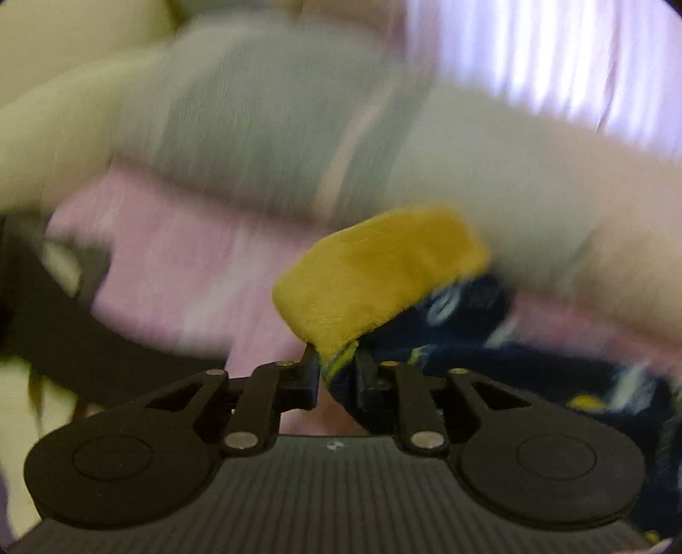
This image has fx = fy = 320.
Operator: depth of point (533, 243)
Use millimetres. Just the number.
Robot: 221
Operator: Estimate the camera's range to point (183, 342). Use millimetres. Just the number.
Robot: 231
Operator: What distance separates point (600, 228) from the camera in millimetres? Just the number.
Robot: 194
